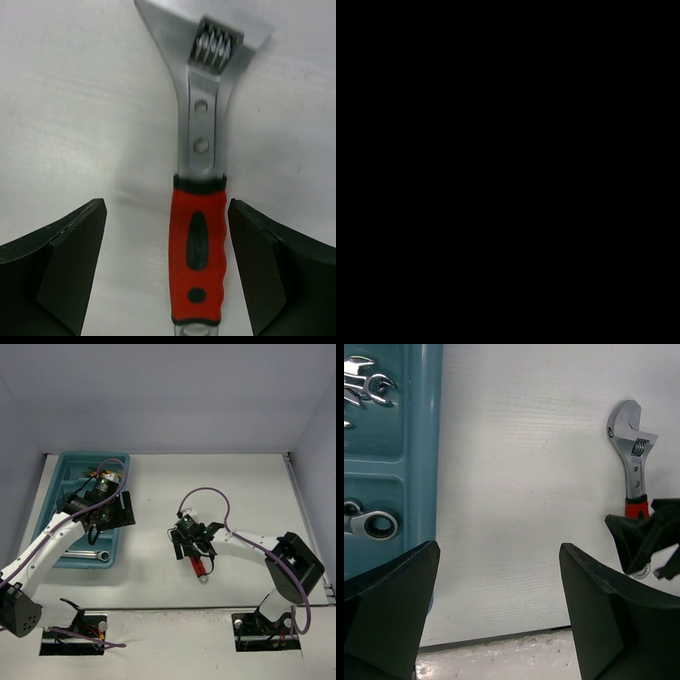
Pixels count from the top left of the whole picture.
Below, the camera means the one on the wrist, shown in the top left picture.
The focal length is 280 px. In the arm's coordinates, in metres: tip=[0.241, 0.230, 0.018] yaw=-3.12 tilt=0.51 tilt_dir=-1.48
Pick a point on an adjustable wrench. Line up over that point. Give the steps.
Adjustable wrench: pixel (197, 252)
Spot straight below the gripper: (167, 193)
Offset right in the picture ≈ 0.017 m
Offset up in the picture ≈ -0.028 m
Picture right, in the arm's axes = (cos(yaw), sin(yaw)) = (cos(-3.12), sin(-3.12)) = (-1.000, -0.022)
Picture up, in the arm's axes = (-sin(yaw), cos(yaw)) = (0.022, -1.000)
Move = offset right × picture right + offset up × picture up = 0.017 × (-1.000, -0.022) + (-0.028) × (0.022, -1.000) = (-0.018, 0.028) m
New position = tip + move = (0.241, 0.230) + (-0.018, 0.028) = (0.223, 0.258) m
Length of the move = √((-0.018)² + 0.028²) = 0.033 m
Lined up before moving (within 0.02 m)? 0.033 ≥ 0.02, so no
